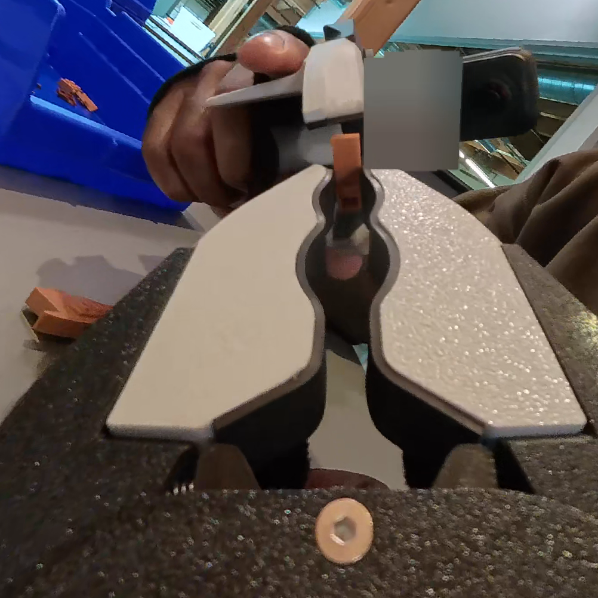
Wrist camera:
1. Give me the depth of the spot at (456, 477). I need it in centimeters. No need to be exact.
around 6cm
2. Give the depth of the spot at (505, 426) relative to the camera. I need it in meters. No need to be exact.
around 0.07m
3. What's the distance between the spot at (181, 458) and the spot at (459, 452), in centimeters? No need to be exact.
around 3cm
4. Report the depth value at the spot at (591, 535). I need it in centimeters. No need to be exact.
around 5cm
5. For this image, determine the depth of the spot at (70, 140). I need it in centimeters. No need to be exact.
around 30cm
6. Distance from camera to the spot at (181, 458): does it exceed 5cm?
yep
